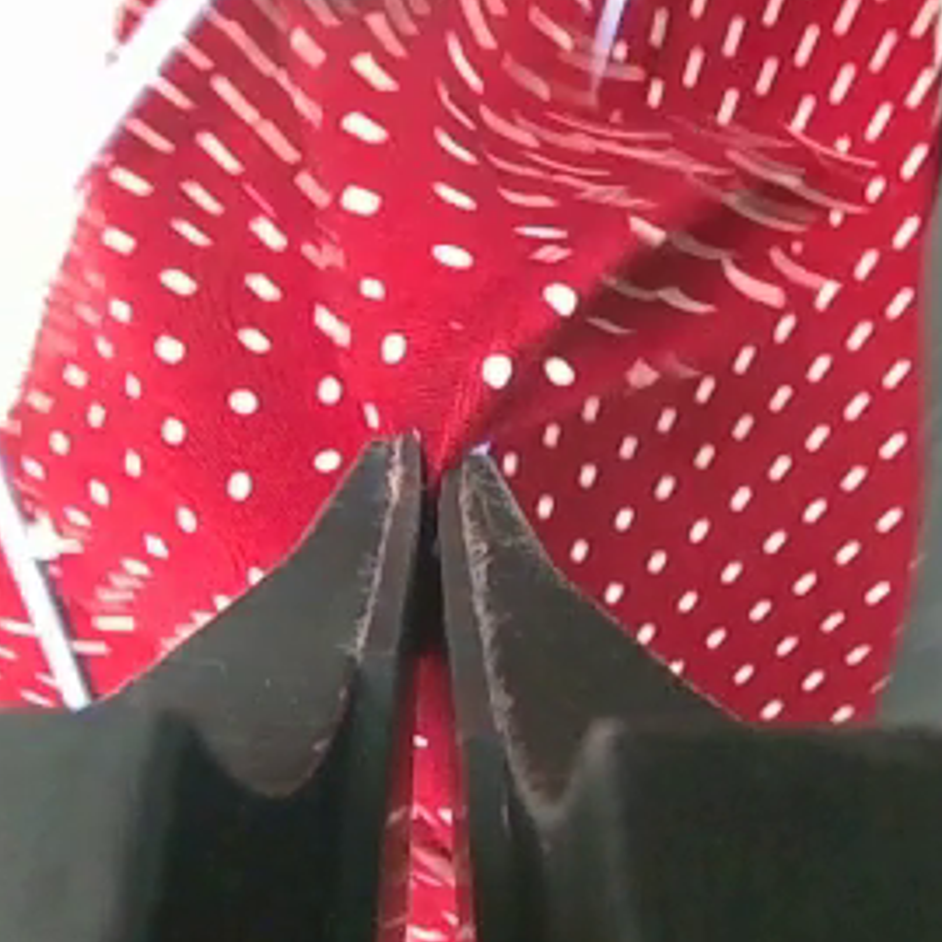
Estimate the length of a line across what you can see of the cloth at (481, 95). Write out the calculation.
Real span ≈ 18.3 cm
Edge pixels: (162, 80), (935, 118)
Span in the image = √((935 − 162)² + (118 − 80)²) = 774 px
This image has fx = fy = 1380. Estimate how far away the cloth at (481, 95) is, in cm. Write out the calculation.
Distance = focal length × real span ÷ span in the image = 1380 × 18.3 ÷ 774 = 32.6 cm
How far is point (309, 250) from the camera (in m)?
0.320
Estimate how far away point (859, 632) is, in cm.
32.4
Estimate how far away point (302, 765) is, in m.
0.068
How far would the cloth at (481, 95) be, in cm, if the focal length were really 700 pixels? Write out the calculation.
Distance = focal length × real span ÷ span in the image = 700 × 18.3 ÷ 774 = 16.6 cm
